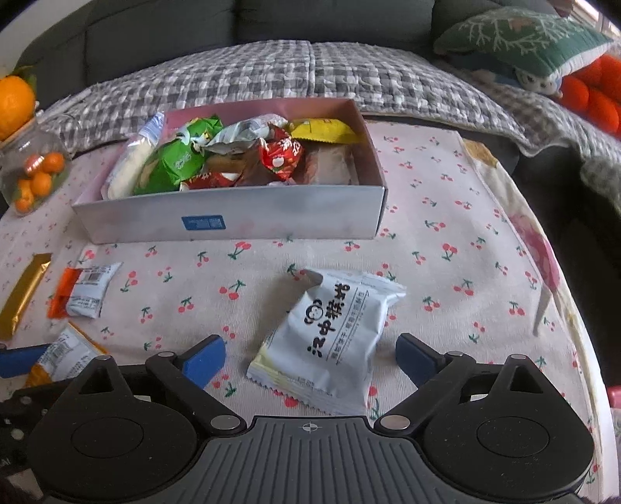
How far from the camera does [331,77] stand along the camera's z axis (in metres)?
0.329

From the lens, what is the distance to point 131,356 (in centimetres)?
14.6

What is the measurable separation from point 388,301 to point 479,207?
0.519 feet

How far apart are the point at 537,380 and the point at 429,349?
4.6cm

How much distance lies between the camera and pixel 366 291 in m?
0.154

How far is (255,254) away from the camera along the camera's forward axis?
0.196 meters

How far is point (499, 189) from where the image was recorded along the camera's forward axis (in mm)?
256

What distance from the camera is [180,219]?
0.629 feet

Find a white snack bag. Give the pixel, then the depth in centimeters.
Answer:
(330, 341), 14.1 centimeters

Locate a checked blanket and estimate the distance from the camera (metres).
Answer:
(310, 73), 0.327 metres

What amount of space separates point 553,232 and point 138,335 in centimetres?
64.3

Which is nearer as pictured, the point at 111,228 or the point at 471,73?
the point at 111,228

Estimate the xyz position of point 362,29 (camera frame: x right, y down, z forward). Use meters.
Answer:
(0.138, -0.639, 0.573)

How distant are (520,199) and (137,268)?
1.184 ft

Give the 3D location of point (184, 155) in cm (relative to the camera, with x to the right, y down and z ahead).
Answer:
(-10.9, -9.6, 21.9)

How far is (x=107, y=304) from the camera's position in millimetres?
170

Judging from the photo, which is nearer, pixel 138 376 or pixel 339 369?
pixel 138 376

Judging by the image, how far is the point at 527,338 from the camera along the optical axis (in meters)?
0.147

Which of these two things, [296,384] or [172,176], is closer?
[296,384]
